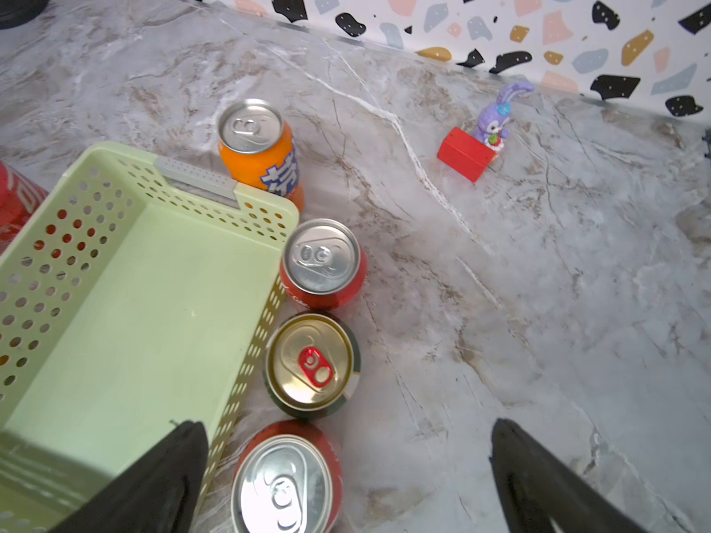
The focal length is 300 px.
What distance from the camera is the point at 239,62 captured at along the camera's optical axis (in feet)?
1.41

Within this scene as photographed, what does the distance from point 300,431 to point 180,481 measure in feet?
0.32

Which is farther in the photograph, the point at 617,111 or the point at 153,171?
the point at 617,111

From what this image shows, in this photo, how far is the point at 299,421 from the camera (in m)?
0.19

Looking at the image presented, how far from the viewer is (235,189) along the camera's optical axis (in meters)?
0.26

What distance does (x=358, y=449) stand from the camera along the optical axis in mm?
271

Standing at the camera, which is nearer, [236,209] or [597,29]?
[236,209]

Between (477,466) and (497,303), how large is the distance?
5.79 inches

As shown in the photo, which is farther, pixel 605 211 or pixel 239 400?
pixel 605 211

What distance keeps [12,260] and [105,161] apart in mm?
106

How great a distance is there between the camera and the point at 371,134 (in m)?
0.40

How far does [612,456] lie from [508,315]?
14.3 centimetres

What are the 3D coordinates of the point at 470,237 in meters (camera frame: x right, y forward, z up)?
(0.133, 0.350, 0.031)

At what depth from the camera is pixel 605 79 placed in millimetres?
439

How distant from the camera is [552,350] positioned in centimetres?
31.1

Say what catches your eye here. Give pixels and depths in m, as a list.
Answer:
- basket (150, 300): 0.302 m
- red can (287, 480): 0.164 m
- gold-topped can (309, 362): 0.185 m

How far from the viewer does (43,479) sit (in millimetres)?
245

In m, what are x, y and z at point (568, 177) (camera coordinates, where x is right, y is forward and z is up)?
(0.271, 0.387, 0.106)
